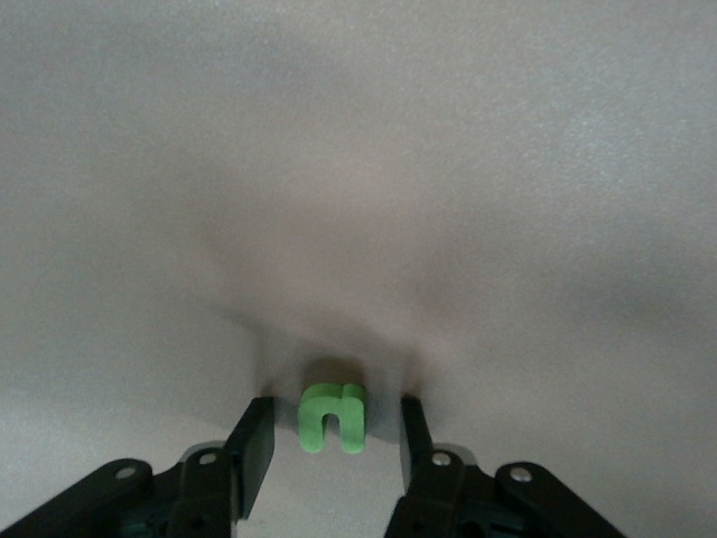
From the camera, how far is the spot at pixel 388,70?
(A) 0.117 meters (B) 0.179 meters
A
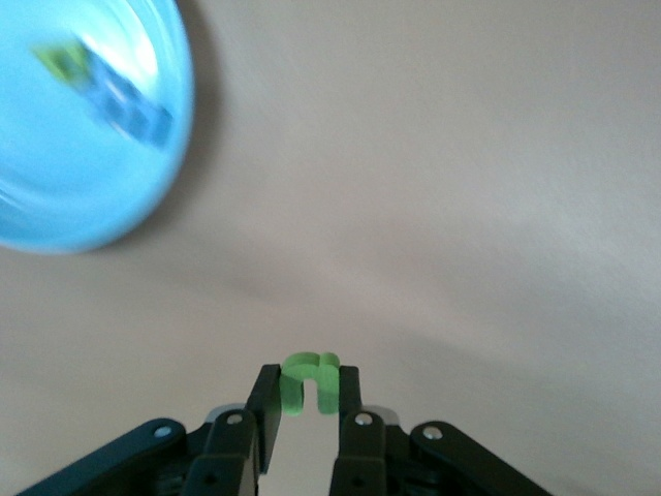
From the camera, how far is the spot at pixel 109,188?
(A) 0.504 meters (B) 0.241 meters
B
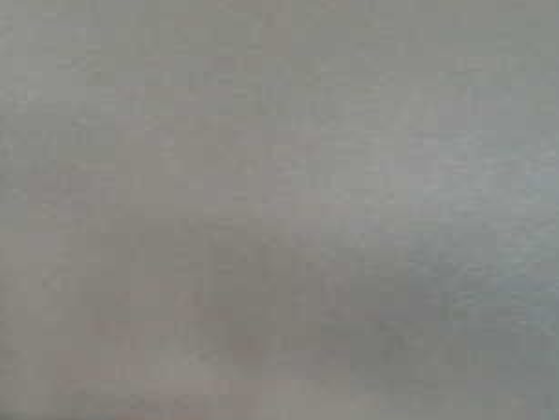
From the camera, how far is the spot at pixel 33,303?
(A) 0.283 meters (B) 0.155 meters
B
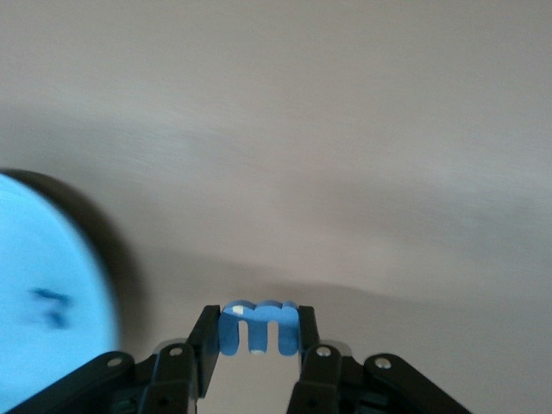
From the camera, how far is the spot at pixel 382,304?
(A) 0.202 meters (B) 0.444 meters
A
